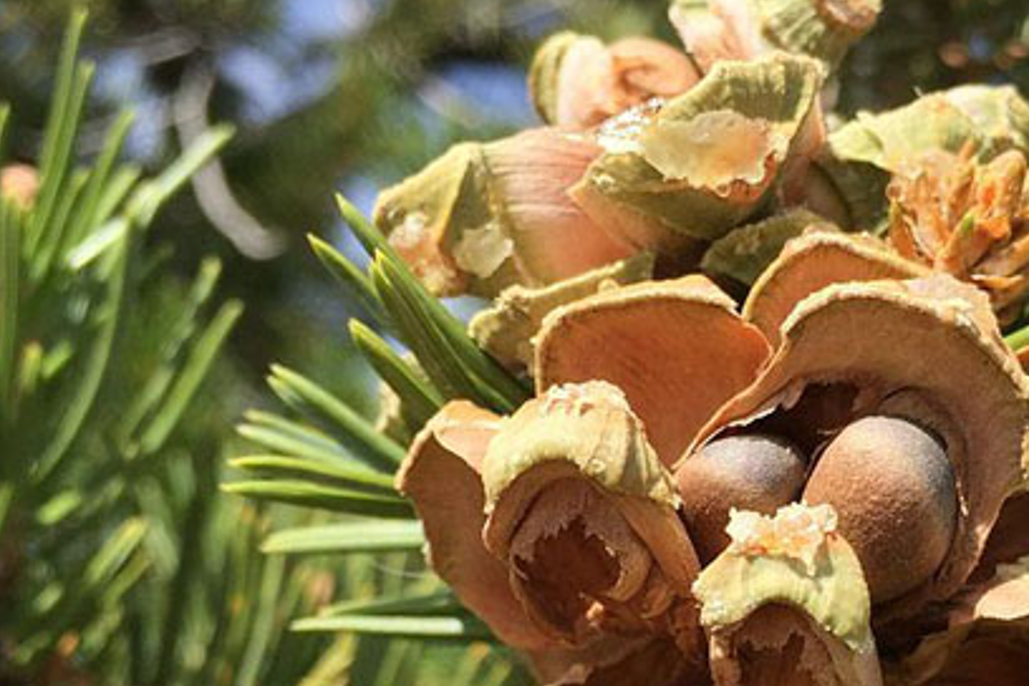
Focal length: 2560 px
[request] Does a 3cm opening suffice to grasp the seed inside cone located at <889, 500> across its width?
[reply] Yes.
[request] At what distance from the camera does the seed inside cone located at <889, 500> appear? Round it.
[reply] Around 18cm.
